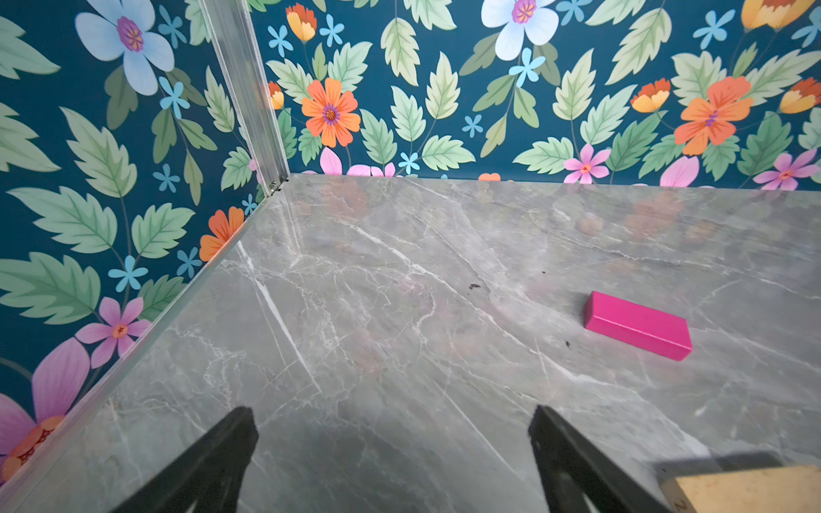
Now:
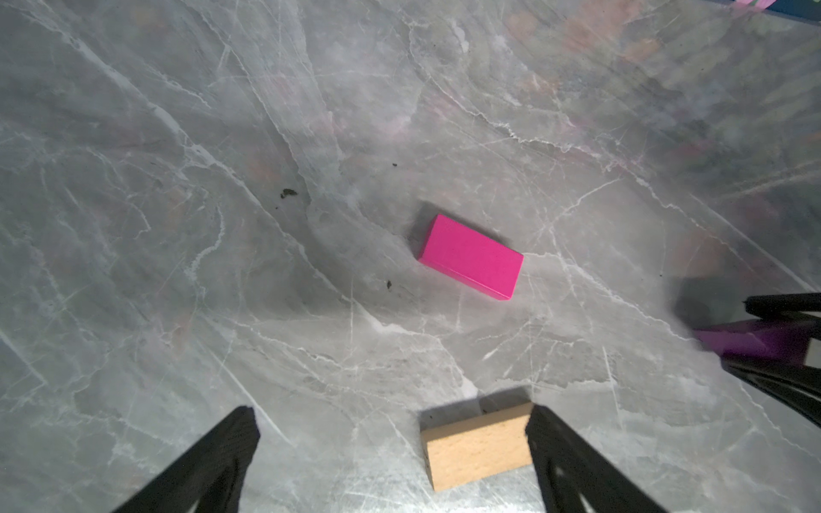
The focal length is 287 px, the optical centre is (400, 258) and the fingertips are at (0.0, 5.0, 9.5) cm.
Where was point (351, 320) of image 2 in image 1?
[544, 368]
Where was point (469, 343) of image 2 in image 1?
[670, 398]
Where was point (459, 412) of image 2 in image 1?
[697, 469]
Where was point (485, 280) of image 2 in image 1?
[662, 334]
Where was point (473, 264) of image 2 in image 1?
[644, 322]
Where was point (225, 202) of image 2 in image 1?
[435, 291]
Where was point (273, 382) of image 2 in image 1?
[488, 412]
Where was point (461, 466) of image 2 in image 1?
out of view
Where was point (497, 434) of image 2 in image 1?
[764, 483]
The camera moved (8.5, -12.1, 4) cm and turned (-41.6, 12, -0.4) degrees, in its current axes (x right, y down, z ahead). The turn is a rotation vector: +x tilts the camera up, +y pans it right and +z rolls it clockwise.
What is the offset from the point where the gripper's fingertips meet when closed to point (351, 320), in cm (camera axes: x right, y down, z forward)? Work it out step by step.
Match in image 1: (544, 368)
Lens distortion: small
Without the rotation = (544, 368) rotated by (41.6, -12, 0.4) degrees = (473, 150)
Disparity in y = 150 - 320 = -170 px
Pixels from centre = 150 - 258 = -108 px
Depth = (focal length × move down - pixels from centre × move ahead) / disparity = (287 × (-12.1) - (-108) × 4) / (-170) = (-3472.7 - (-432)) / (-170) = -3040.7 / (-170) = 17.9 cm
Right of the camera ≈ -3.1 cm
Down from the camera ≈ 3.7 cm
Offset = (right, down, depth) - fingertips = (-3.1, 3.7, 17.9) - (0.0, 5.0, 9.5) = (-3.1, -1.3, 8.4) cm
Between the fingers? no
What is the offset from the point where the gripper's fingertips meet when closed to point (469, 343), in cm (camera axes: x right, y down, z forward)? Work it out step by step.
Match in image 1: (670, 398)
Lens distortion: small
Without the rotation = (670, 398) rotated by (41.6, -12, 0.4) degrees = (562, 175)
Disparity in y = 175 - 343 = -168 px
Pixels from centre = 175 - 258 = -83 px
Depth = (focal length × move down - pixels from centre × move ahead) / disparity = (287 × (-12.1) - (-83) × 4) / (-168) = (-3472.7 - (-332)) / (-168) = -3140.7 / (-168) = 18.7 cm
Right of the camera ≈ 4.5 cm
Down from the camera ≈ 5.2 cm
Offset = (right, down, depth) - fingertips = (4.5, 5.2, 18.7) - (0.0, 5.0, 9.5) = (4.5, 0.2, 9.2) cm
Between the fingers? no
